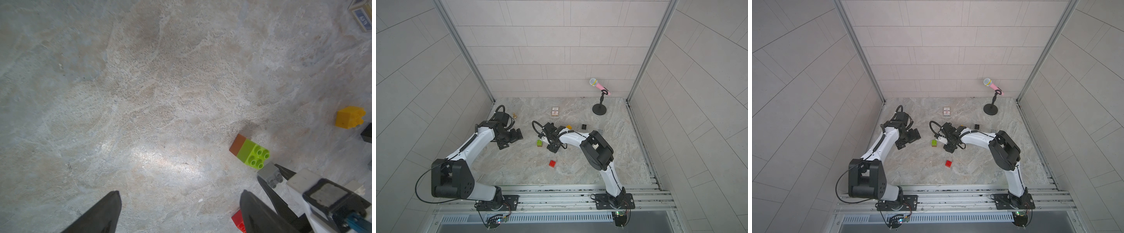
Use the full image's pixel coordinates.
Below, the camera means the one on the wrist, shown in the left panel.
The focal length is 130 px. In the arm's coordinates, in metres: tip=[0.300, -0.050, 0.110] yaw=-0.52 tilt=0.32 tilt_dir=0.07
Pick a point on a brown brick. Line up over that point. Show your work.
Brown brick: pixel (237, 144)
Going straight down, the gripper lands at: (162, 140)
Error right in the picture ≈ 0.116 m
Error up in the picture ≈ -0.015 m
Picture right, in the arm's axes = (cos(yaw), sin(yaw)) = (cos(-0.52), sin(-0.52)) = (0.868, -0.497)
Picture up, in the arm's axes = (-sin(yaw), cos(yaw)) = (0.497, 0.868)
Move = error right × picture right + error up × picture up = 0.116 × (0.868, -0.497) + (-0.015) × (0.497, 0.868) = (0.093, -0.071) m
Goal = tip + move = (0.300, -0.050) + (0.093, -0.071) = (0.393, -0.121) m
Distance to move = √(0.093² + (-0.071)²) = 0.117 m
Lined up to begin with (within 0.02 m)? 0.117 ≥ 0.02, so no
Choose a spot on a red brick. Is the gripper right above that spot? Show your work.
Red brick: pixel (238, 222)
Going straight down, the gripper lands at: (162, 140)
Error right in the picture ≈ 0.142 m
Error up in the picture ≈ -0.177 m
Picture right, in the arm's axes = (cos(yaw), sin(yaw)) = (cos(-0.52), sin(-0.52)) = (0.868, -0.497)
Picture up, in the arm's axes = (-sin(yaw), cos(yaw)) = (0.497, 0.868)
Move = error right × picture right + error up × picture up = 0.142 × (0.868, -0.497) + (-0.177) × (0.497, 0.868) = (0.035, -0.224) m
Goal = tip + move = (0.300, -0.050) + (0.035, -0.224) = (0.335, -0.274) m
Distance to move = √(0.035² + (-0.224)²) = 0.227 m
Lined up (within 0.02 m)? 0.227 ≥ 0.02, so no
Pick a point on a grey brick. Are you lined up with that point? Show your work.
Grey brick: pixel (269, 175)
Going straight down, the gripper lands at: (162, 140)
Error right in the picture ≈ 0.184 m
Error up in the picture ≈ -0.076 m
Picture right, in the arm's axes = (cos(yaw), sin(yaw)) = (cos(-0.52), sin(-0.52)) = (0.868, -0.497)
Picture up, in the arm's axes = (-sin(yaw), cos(yaw)) = (0.497, 0.868)
Move = error right × picture right + error up × picture up = 0.184 × (0.868, -0.497) + (-0.076) × (0.497, 0.868) = (0.122, -0.157) m
Goal = tip + move = (0.300, -0.050) + (0.122, -0.157) = (0.422, -0.207) m
Distance to move = √(0.122² + (-0.157)²) = 0.199 m
Lined up (within 0.02 m)? 0.199 ≥ 0.02, so no
